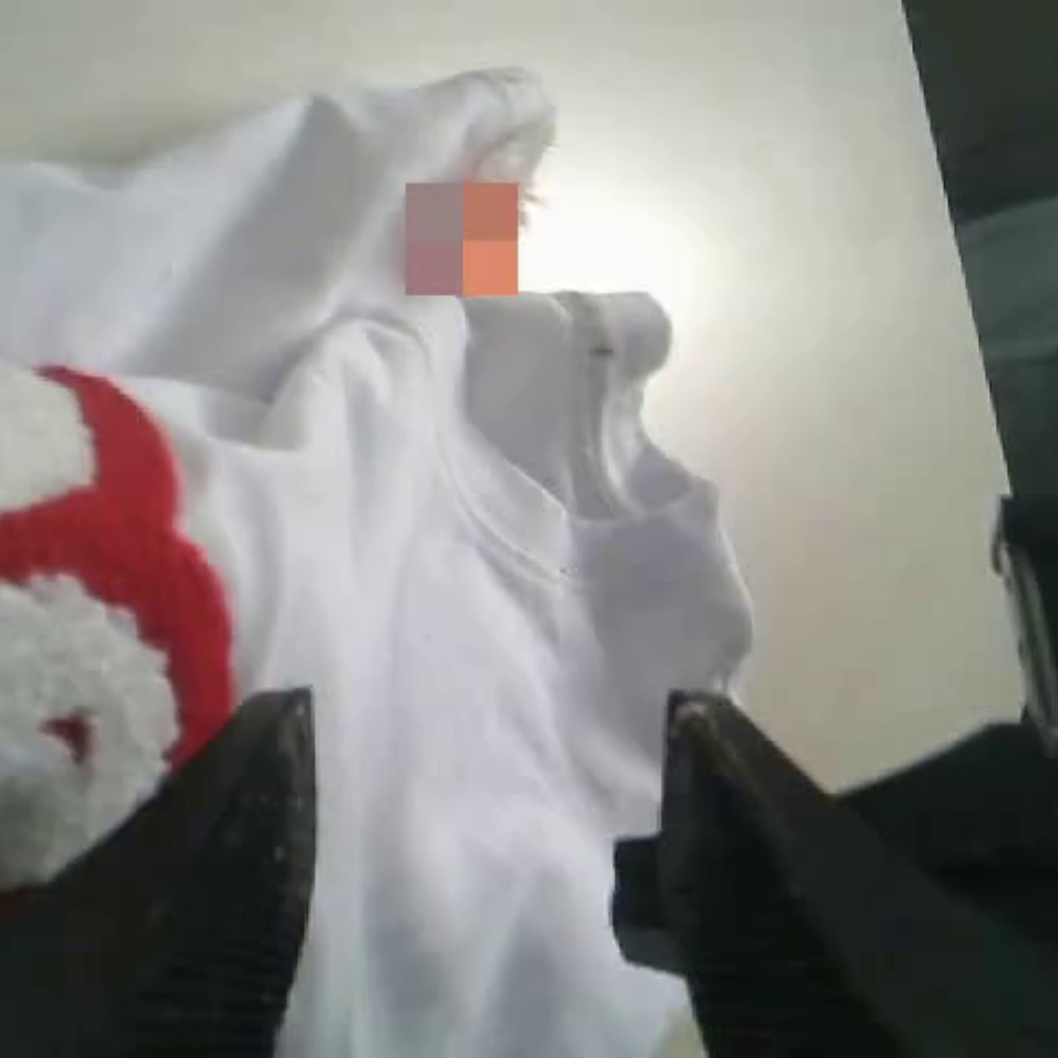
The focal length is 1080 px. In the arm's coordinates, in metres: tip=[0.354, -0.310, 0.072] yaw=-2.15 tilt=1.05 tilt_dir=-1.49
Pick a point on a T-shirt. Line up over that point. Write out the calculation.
T-shirt: at (437, 516)
Where the gripper would land: (36, 749)
Gap right in the picture ≈ 0.076 m
Gap up in the picture ≈ 0.046 m
Picture right, in the arm's axes = (cos(yaw), sin(yaw)) = (cos(-2.15), sin(-2.15)) = (-0.547, -0.837)
Picture up, in the arm's axes = (-sin(yaw), cos(yaw)) = (0.837, -0.547)
Move = gap right · picture right + gap up · picture up = 0.076 · (-0.547, -0.837) + 0.046 · (0.837, -0.547) = (-0.003, -0.089) m
Target = tip + move = (0.354, -0.310) + (-0.003, -0.089) = (0.351, -0.399) m
Length of the move = √((-0.003)² + (-0.089)²) = 0.089 m
Lined up already (within 0.02 m)? 0.089 ≥ 0.02, so no
